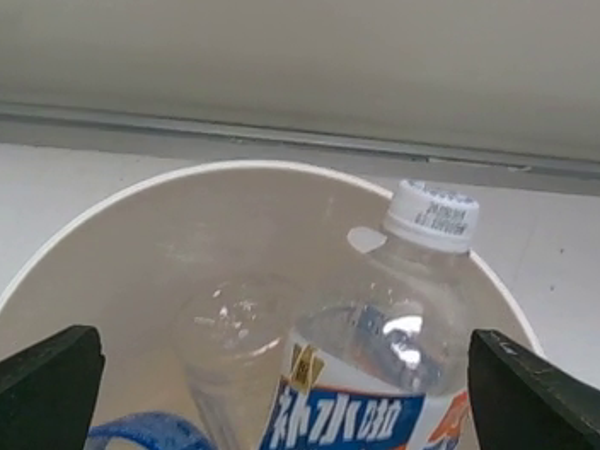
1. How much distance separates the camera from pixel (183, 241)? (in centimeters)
approx. 26.2 centimetres
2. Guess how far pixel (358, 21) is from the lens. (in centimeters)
approx. 47.5 centimetres
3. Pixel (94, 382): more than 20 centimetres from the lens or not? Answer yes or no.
no
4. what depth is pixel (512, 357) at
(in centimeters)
approx. 12.0 centimetres
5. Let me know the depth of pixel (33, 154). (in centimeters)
approx. 53.2 centimetres
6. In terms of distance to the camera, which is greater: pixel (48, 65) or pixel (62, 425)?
pixel (48, 65)
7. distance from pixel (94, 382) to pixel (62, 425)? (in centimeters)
approx. 2.0 centimetres
